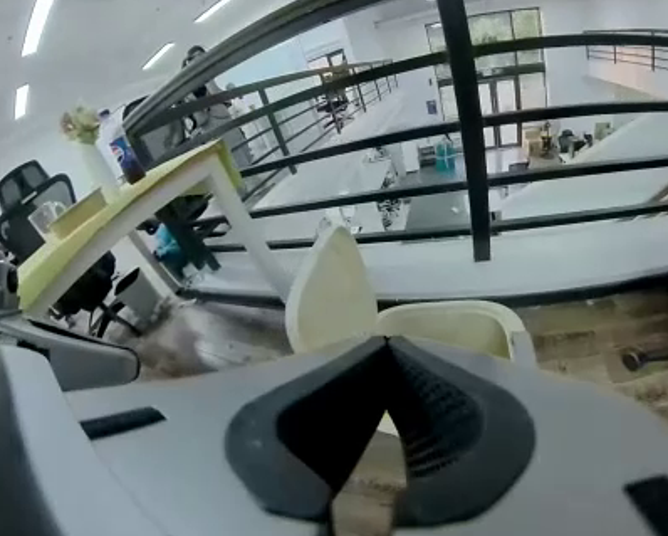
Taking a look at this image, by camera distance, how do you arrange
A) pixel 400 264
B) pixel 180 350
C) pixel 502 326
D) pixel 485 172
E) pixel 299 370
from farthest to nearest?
pixel 180 350
pixel 400 264
pixel 485 172
pixel 502 326
pixel 299 370

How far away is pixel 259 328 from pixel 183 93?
1003 mm

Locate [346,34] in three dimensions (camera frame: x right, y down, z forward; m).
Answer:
(0.040, -4.376, 3.573)

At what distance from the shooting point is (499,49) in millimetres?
352

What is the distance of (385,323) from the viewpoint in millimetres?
474

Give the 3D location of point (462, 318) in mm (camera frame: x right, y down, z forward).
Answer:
(225, 98, 420)

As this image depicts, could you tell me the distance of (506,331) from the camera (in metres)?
0.351

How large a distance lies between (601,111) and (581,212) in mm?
334

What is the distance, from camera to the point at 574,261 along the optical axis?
629 mm

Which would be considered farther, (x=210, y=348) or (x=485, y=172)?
(x=210, y=348)

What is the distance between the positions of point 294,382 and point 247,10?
587.7cm

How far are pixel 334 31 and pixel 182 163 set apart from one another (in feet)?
17.064

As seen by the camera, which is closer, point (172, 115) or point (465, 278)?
point (465, 278)

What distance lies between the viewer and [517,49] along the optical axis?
0.334 m

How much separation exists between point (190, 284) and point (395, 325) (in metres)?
1.437

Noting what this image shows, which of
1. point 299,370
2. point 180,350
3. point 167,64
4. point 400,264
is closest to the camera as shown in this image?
point 299,370

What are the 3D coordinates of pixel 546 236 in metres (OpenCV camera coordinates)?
(0.796, -0.090, 0.747)

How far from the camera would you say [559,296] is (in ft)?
2.061

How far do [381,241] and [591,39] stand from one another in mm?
876

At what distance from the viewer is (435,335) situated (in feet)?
1.517

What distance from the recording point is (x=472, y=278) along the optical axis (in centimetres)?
78.9

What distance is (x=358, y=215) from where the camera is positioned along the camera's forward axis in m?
3.964

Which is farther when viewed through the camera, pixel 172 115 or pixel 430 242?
pixel 172 115
